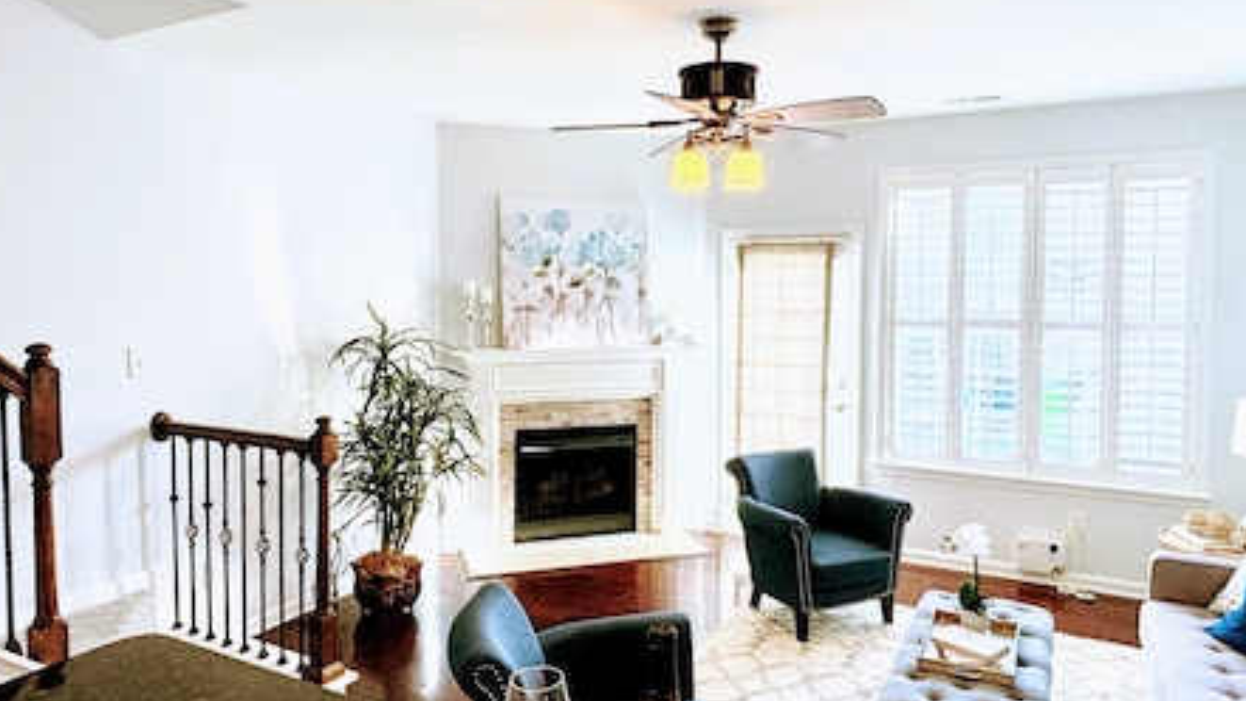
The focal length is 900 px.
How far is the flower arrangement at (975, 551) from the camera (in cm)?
354.3
